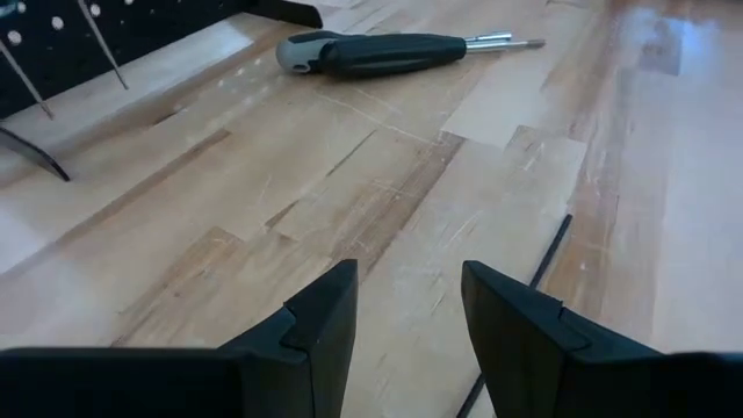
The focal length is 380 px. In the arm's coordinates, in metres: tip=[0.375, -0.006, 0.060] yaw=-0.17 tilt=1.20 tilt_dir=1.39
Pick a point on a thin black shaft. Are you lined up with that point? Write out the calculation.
Thin black shaft: pixel (476, 390)
Spot straight below the gripper: (398, 365)
Error right in the image ≈ 0.028 m
Error up in the image ≈ -0.009 m
Image right, in the arm's axes = (cos(yaw), sin(yaw)) = (cos(-0.17), sin(-0.17)) = (0.986, -0.169)
Image up, in the arm's axes = (-sin(yaw), cos(yaw)) = (0.169, 0.986)
Move = error right × image right + error up × image up = 0.028 × (0.986, -0.169) + (-0.009) × (0.169, 0.986) = (0.026, -0.014) m
Target = tip + move = (0.375, -0.006) + (0.026, -0.014) = (0.401, -0.020) m
Length of the move = √(0.026² + (-0.014)²) = 0.030 m
Lined up (within 0.02 m)? 0.030 ≥ 0.02, so no
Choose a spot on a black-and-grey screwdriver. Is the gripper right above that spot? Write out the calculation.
Black-and-grey screwdriver: pixel (329, 52)
Spot straight below the gripper: (398, 365)
Error right in the image ≈ -0.045 m
Error up in the image ≈ 0.219 m
Image right, in the arm's axes = (cos(yaw), sin(yaw)) = (cos(-0.17), sin(-0.17)) = (0.986, -0.169)
Image up, in the arm's axes = (-sin(yaw), cos(yaw)) = (0.169, 0.986)
Move = error right × image right + error up × image up = -0.045 × (0.986, -0.169) + 0.219 × (0.169, 0.986) = (-0.007, 0.224) m
Target = tip + move = (0.375, -0.006) + (-0.007, 0.224) = (0.368, 0.218) m
Length of the move = √((-0.007)² + 0.224²) = 0.224 m
Lined up (within 0.02 m)? 0.224 ≥ 0.02, so no
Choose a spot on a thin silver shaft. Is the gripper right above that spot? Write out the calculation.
Thin silver shaft: pixel (114, 64)
Spot straight below the gripper: (398, 365)
Error right in the image ≈ -0.206 m
Error up in the image ≈ 0.212 m
Image right, in the arm's axes = (cos(yaw), sin(yaw)) = (cos(-0.17), sin(-0.17)) = (0.986, -0.169)
Image up, in the arm's axes = (-sin(yaw), cos(yaw)) = (0.169, 0.986)
Move = error right × image right + error up × image up = -0.206 × (0.986, -0.169) + 0.212 × (0.169, 0.986) = (-0.167, 0.244) m
Target = tip + move = (0.375, -0.006) + (-0.167, 0.244) = (0.208, 0.238) m
Length of the move = √((-0.167)² + 0.244²) = 0.296 m
Lined up (within 0.02 m)? 0.296 ≥ 0.02, so no
